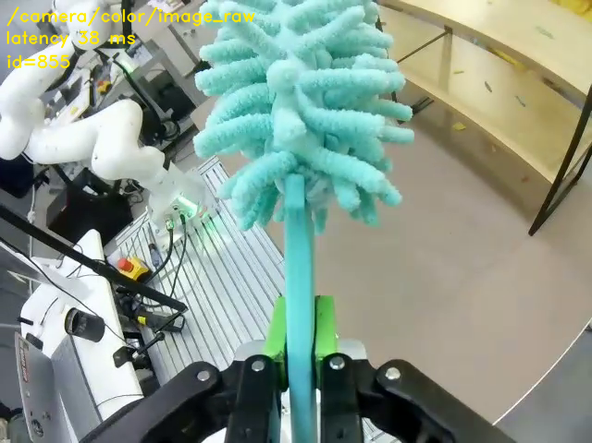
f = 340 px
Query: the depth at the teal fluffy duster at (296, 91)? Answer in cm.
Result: 9.4 cm
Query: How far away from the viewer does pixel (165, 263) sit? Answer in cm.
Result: 97.8 cm
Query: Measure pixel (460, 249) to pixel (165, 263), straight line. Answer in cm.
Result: 81.9 cm
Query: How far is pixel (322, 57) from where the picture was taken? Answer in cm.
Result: 9.5 cm
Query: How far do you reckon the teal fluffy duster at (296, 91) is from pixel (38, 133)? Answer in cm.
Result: 95.3 cm
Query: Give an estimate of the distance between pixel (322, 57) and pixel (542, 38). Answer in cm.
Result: 41.6 cm
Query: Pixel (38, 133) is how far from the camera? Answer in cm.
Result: 69.8 cm
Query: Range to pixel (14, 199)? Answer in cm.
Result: 227.6 cm
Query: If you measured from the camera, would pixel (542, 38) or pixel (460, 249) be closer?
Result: pixel (542, 38)
